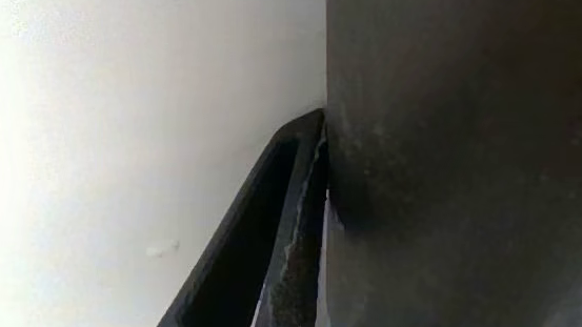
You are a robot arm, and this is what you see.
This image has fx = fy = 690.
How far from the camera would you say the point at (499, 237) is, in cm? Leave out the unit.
10.1
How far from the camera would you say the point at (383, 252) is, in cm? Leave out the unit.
12.4
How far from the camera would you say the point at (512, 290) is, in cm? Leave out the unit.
11.1
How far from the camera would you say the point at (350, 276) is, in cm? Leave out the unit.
14.2
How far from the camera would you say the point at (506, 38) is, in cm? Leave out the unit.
7.6
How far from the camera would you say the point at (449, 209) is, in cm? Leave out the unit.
10.2
